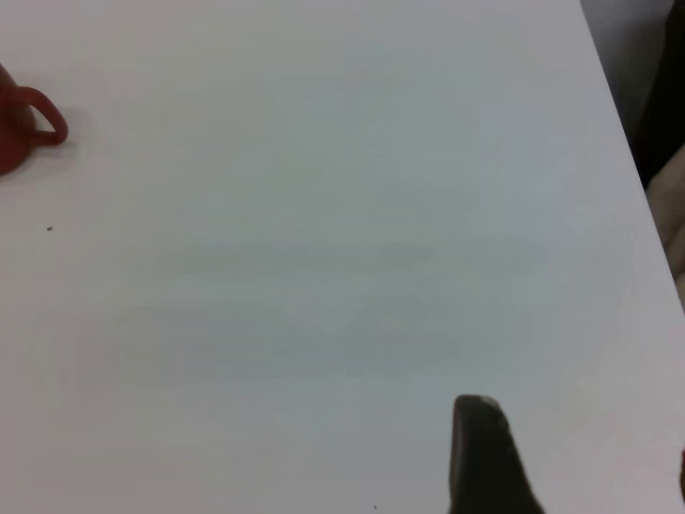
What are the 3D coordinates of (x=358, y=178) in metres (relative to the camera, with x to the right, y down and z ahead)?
(0.018, -0.070, 0.540)

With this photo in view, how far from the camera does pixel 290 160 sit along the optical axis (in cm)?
55.1

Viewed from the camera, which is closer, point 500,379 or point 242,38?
point 500,379

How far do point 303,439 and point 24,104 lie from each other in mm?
337

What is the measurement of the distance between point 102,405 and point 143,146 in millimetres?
229

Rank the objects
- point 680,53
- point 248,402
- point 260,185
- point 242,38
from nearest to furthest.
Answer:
point 248,402 → point 260,185 → point 242,38 → point 680,53

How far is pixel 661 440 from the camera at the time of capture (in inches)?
16.76

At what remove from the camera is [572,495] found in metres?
0.409

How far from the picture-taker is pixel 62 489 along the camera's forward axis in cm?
41.6

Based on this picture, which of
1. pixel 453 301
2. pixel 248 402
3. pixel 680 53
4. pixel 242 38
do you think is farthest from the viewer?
pixel 680 53

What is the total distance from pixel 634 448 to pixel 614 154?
0.246m

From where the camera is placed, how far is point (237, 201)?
0.530 metres

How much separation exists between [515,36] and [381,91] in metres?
0.146

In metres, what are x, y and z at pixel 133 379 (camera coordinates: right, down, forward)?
(-0.141, 0.081, 0.453)

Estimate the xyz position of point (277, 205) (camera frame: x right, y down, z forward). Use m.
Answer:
(-0.048, -0.047, 0.527)

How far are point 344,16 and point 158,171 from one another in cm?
24.6

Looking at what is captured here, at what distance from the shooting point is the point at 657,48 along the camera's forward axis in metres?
1.041

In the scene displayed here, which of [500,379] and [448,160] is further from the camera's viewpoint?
[448,160]

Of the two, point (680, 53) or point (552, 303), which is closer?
point (552, 303)

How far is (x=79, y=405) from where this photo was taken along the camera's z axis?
0.444 meters

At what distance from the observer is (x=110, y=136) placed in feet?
1.861

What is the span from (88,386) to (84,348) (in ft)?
0.096

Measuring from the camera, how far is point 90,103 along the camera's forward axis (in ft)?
1.929
